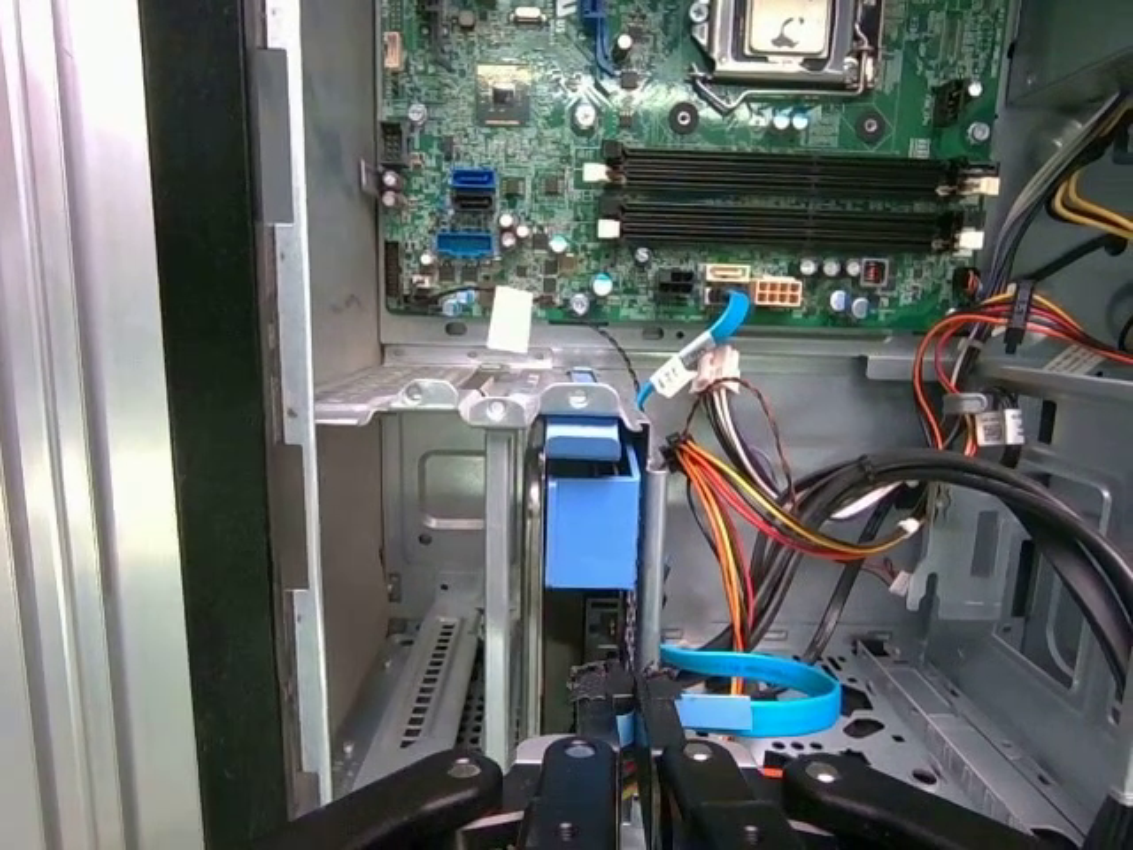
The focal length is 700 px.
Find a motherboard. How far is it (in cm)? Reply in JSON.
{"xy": [627, 160], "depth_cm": 27.7}
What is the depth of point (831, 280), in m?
0.29
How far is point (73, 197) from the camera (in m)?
0.30
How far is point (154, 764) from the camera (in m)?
0.35
